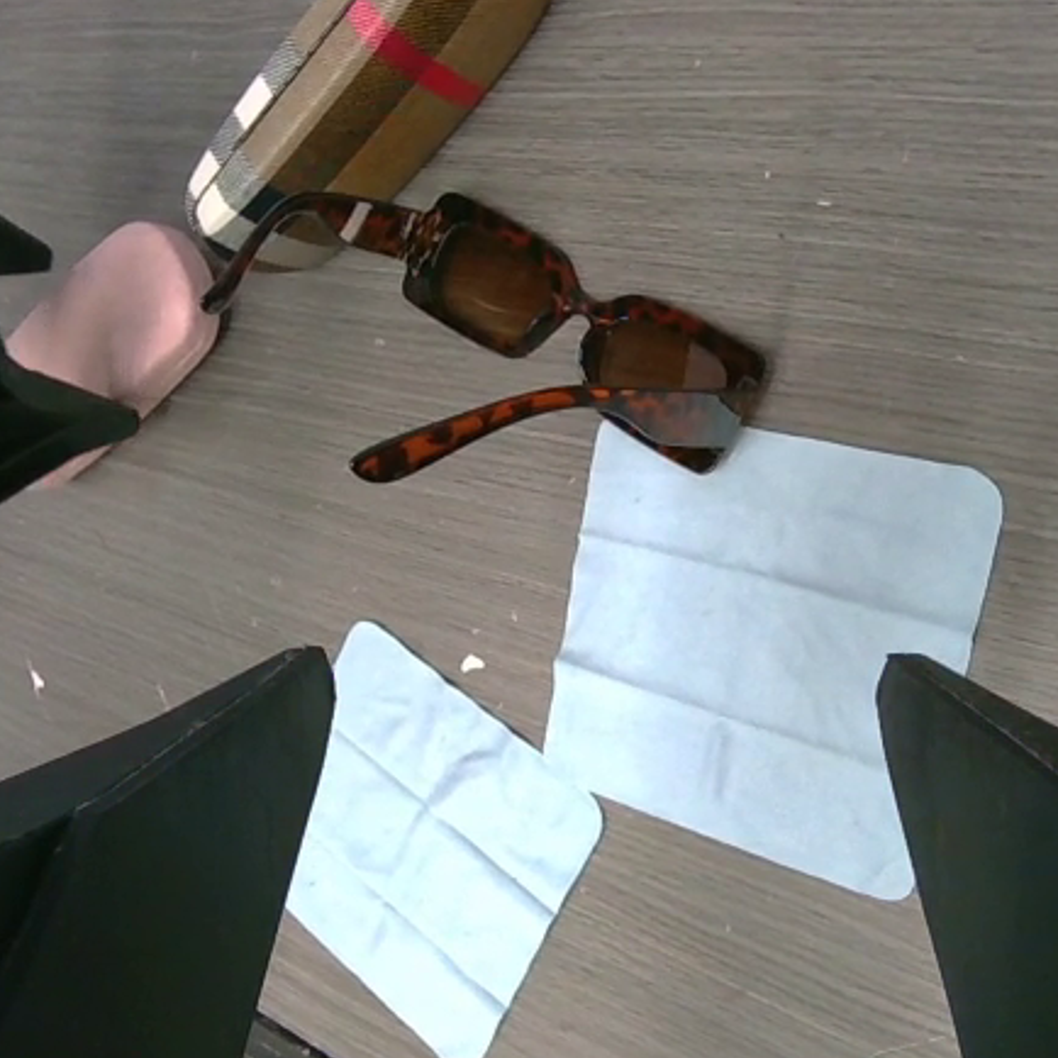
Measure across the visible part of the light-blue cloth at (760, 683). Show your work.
Physical size ≈ 13.5 cm
Edge pixels: (731, 842), (806, 439)
Size in pixels = √((806 - 731)² + (842 - 439)²) = 410 px
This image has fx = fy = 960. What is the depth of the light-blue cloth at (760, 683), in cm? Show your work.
Distance = focal length · physical size / size in pixels = 960 · 13.5 / 410 = 31.6 cm
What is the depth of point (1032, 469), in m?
0.272
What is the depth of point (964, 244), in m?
0.277
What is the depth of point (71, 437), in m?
0.387
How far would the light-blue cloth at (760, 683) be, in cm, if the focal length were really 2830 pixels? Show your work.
Distance = focal length · physical size / size in pixels = 2830 · 13.5 / 410 = 93.2 cm
